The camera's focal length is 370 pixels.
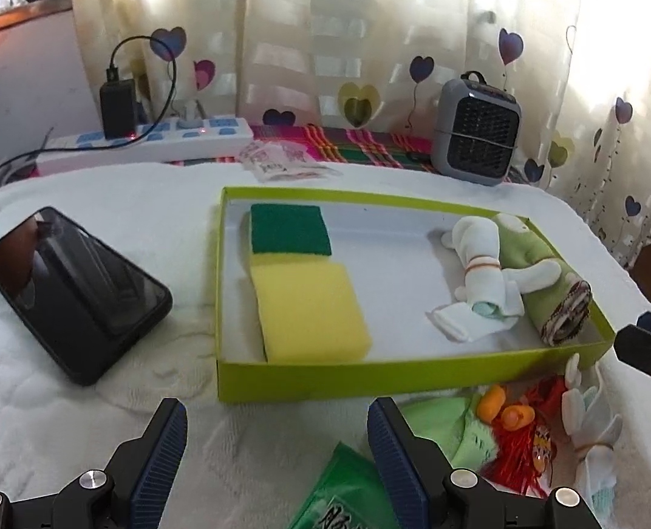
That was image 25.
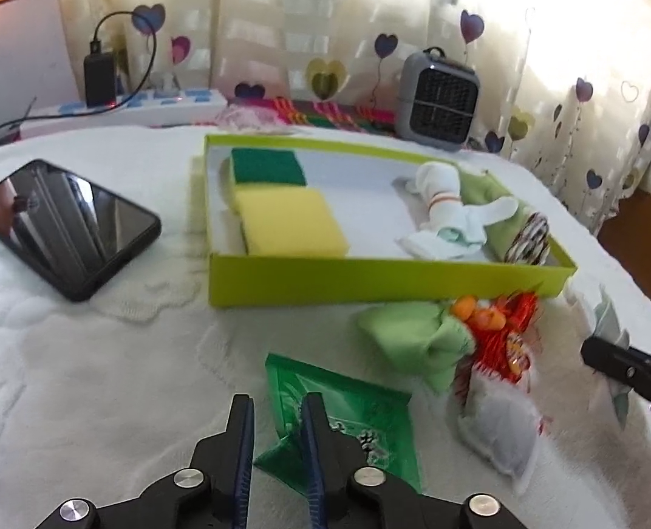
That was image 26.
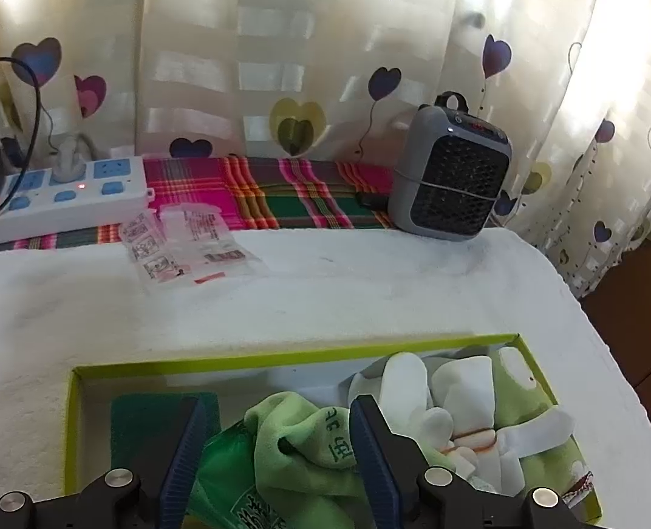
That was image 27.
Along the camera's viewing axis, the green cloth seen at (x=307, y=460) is 11.8 cm out.
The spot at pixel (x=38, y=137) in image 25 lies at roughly 39.5 cm from the camera.
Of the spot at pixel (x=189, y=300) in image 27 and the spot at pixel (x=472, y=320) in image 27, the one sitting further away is the spot at pixel (x=472, y=320) in image 27.
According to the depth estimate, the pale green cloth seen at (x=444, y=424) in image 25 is 16.0 cm from the camera.
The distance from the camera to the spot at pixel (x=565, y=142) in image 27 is 53.0 cm.
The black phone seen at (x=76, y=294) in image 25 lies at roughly 18.5 cm from the camera.
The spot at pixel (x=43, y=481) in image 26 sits 9.6 cm from the camera.
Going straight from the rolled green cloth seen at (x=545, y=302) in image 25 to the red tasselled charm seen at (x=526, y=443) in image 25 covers 11.0 cm.
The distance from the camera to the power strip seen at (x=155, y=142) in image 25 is 36.6 cm.
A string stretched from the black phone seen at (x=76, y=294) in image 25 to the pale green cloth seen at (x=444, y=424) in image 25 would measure 21.4 cm.
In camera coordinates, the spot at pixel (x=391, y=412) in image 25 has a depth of 10.3 cm.
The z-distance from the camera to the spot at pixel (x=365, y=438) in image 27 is 9.2 cm.
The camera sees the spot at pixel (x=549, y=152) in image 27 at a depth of 54.3 cm.
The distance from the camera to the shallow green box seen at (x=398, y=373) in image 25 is 16.8 cm.
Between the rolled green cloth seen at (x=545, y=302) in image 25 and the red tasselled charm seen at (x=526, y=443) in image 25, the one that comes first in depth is the red tasselled charm.
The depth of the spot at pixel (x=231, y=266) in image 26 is 16.7 cm.
